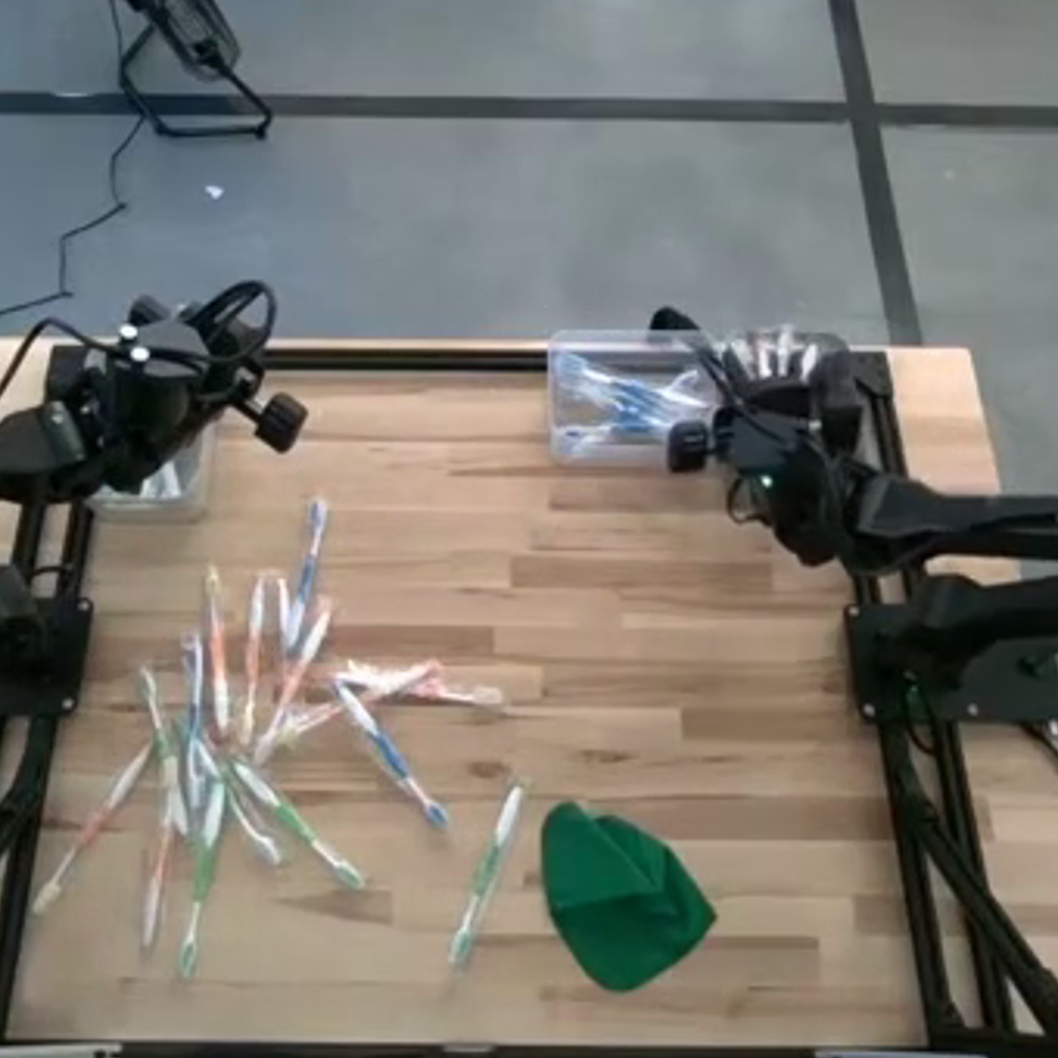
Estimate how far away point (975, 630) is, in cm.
88.3
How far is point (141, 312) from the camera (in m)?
0.871
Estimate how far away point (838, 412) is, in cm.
93.7
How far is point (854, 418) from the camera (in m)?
0.938
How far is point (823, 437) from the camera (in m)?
0.949
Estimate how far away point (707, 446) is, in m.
0.938
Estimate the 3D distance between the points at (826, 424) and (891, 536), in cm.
16.7
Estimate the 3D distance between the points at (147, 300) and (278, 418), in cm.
15.6
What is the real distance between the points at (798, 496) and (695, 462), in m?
0.135
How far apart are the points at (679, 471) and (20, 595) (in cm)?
63.6
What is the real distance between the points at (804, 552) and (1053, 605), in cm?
19.7
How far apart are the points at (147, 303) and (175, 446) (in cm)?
14.0
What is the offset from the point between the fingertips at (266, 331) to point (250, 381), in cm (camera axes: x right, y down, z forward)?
0.0, 5.8, -7.4
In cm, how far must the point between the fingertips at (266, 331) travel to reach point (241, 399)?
9.9
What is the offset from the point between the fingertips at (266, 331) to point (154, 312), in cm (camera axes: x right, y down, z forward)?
-8.3, -0.1, -8.4
